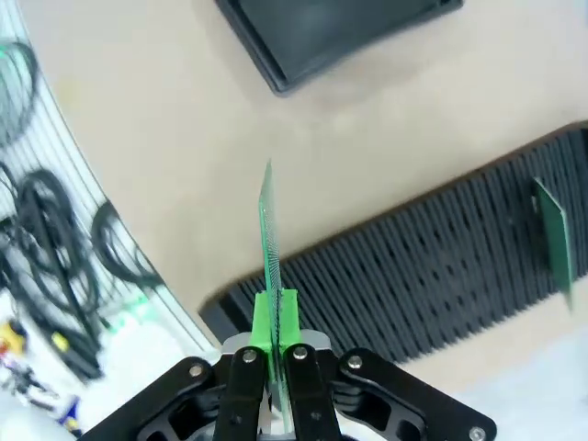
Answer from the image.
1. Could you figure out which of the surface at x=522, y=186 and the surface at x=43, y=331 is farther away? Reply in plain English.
The surface at x=43, y=331, it's more distant.
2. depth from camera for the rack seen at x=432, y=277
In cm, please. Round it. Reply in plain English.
32 centimetres or so.
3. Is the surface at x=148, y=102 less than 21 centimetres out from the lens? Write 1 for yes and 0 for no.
0
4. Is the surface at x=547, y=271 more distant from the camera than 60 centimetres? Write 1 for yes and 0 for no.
0
